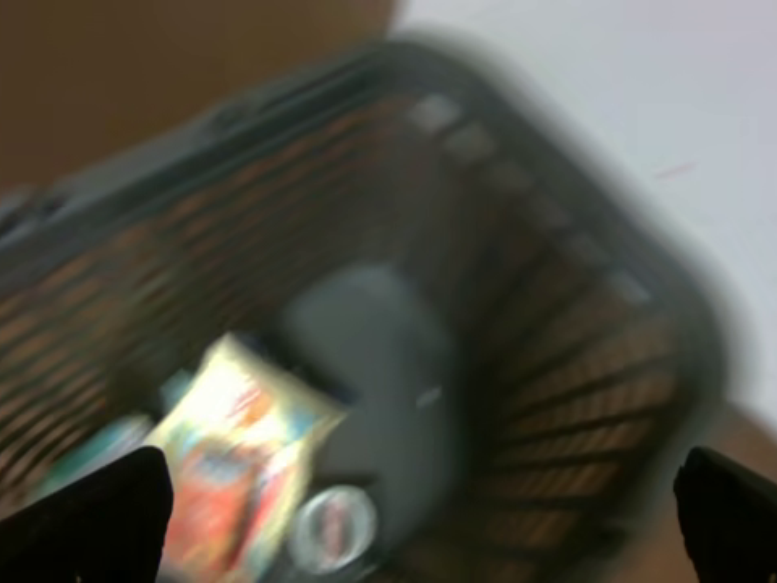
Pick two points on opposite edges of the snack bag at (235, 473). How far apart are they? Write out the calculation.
Physical size ~ 12.2 cm
Edges: (160, 425), (293, 510)
Size in pixels = sqrt((293 - 160)**2 + (510 - 425)**2) = 158 px
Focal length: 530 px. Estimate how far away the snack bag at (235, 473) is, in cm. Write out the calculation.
Distance from the camera = focal length * physical size / size in pixels = 530 * 12.2 / 158 = 40.9 cm
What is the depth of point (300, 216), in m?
0.40
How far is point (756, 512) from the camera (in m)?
0.07
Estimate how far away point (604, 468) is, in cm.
33.9
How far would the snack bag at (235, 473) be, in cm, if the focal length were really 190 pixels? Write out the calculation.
Distance from the camera = focal length * physical size / size in pixels = 190 * 12.2 / 158 = 14.7 cm
